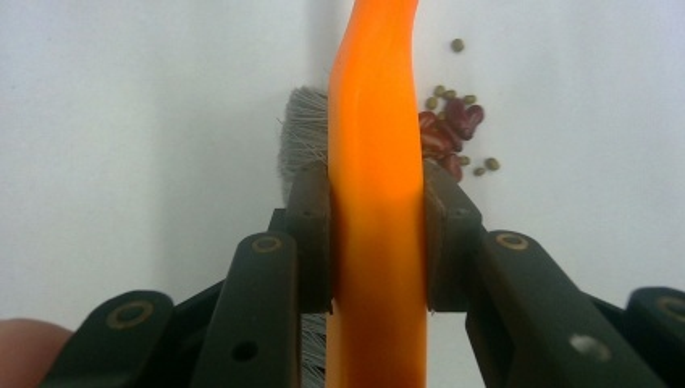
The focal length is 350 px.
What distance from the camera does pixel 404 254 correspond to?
3.12 inches

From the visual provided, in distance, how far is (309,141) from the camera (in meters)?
0.143

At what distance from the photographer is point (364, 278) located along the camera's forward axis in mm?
79

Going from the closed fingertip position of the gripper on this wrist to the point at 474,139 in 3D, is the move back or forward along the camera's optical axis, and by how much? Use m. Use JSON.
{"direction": "forward", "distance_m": 0.035}

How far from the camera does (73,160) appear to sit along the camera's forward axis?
5.72 inches

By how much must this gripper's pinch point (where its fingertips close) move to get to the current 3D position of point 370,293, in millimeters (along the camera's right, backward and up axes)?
(-2, 34, -16)

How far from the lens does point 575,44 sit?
15.2 centimetres

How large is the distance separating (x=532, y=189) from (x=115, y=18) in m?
0.193

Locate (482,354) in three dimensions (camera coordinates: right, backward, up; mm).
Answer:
(28, -69, -32)

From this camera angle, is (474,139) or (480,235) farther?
(474,139)

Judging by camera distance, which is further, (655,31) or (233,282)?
(655,31)

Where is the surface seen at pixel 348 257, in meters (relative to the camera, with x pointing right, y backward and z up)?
(0.001, -0.080, -0.015)

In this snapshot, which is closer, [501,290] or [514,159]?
[501,290]

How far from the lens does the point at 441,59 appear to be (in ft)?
0.495

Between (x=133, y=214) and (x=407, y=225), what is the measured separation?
11.9cm

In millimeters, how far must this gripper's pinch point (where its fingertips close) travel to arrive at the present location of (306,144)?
48

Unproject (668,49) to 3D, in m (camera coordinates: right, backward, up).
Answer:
(0.142, -0.152, 0.063)

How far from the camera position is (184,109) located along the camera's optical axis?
0.148 metres

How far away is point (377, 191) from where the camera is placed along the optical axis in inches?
3.06

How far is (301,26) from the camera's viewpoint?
15.2 cm

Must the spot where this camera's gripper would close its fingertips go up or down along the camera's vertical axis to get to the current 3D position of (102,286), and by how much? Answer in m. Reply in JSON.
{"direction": "down", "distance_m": 0.031}

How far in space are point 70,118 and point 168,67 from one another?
46 millimetres

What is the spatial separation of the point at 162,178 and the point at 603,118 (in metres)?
0.188

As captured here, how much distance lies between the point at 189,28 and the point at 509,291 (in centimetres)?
15.9

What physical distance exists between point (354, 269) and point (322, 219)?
0.59 inches
